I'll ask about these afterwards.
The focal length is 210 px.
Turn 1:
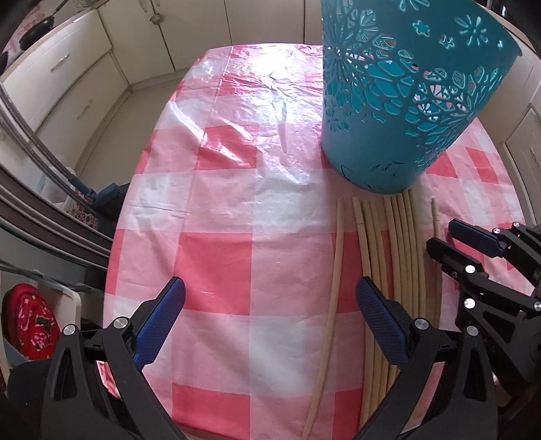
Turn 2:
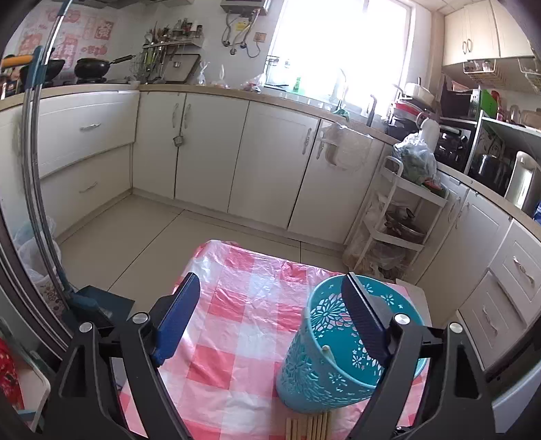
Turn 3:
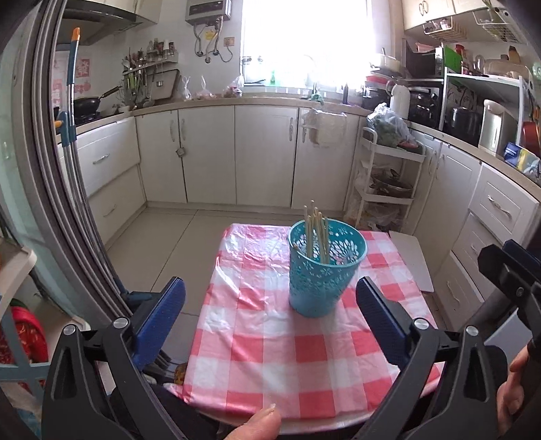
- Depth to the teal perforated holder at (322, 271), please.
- Its depth is about 294 millimeters.
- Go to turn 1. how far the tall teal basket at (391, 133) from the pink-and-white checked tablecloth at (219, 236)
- It comes to 132 millimeters.
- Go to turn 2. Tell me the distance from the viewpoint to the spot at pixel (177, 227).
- That's 1146 millimeters.
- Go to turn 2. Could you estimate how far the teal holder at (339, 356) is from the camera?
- It's about 234 millimeters away.
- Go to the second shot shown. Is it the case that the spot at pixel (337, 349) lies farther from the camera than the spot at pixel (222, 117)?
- Nope.
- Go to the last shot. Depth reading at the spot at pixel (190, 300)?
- Depth: 866 millimeters.
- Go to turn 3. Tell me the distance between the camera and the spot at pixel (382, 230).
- Around 1213 millimeters.
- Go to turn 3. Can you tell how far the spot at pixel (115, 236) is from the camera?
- It's roughly 1125 millimeters from the lens.
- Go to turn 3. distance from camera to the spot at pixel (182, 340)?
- About 690 millimeters from the camera.
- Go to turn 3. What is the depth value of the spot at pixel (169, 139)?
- Its depth is about 1205 millimeters.
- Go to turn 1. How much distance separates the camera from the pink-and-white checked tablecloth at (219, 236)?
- Maybe 148 millimeters.
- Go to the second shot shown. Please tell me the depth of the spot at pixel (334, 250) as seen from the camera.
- 1294 millimeters or so.
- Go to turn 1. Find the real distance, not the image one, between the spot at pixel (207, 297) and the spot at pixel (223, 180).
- Around 93 millimeters, point to point.
